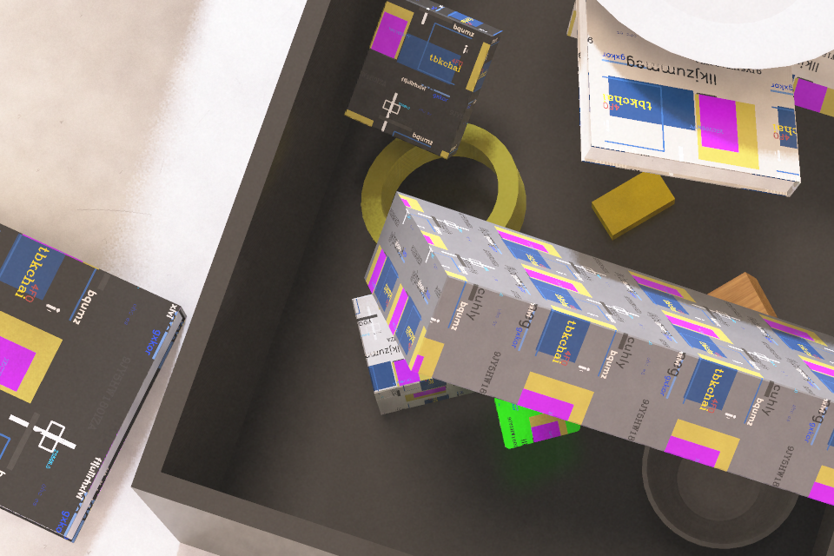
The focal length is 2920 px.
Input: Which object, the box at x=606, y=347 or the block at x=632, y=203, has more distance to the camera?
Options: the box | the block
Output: the block
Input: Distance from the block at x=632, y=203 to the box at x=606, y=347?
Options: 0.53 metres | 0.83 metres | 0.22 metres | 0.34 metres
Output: 0.34 metres
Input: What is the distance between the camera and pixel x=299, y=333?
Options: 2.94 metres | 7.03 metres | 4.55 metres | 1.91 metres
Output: 1.91 metres
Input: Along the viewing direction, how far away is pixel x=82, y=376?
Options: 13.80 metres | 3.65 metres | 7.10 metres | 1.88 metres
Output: 1.88 metres
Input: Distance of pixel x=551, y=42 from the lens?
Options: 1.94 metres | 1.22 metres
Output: 1.94 metres
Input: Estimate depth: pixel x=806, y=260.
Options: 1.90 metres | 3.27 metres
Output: 1.90 metres
